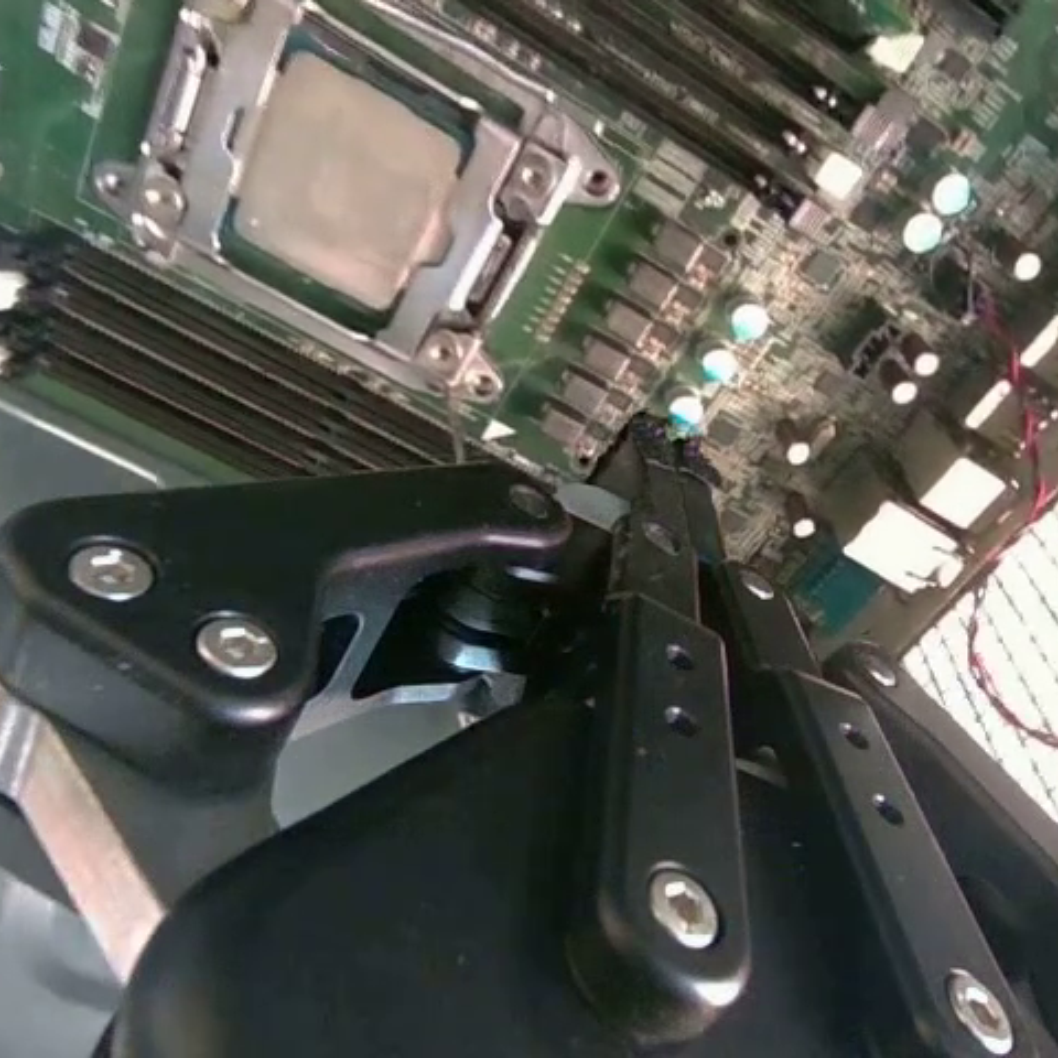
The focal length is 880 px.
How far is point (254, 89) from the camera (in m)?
0.178
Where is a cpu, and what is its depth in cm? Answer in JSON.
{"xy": [344, 179], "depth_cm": 18.6}
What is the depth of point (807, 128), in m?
0.179
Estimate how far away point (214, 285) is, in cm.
20.6
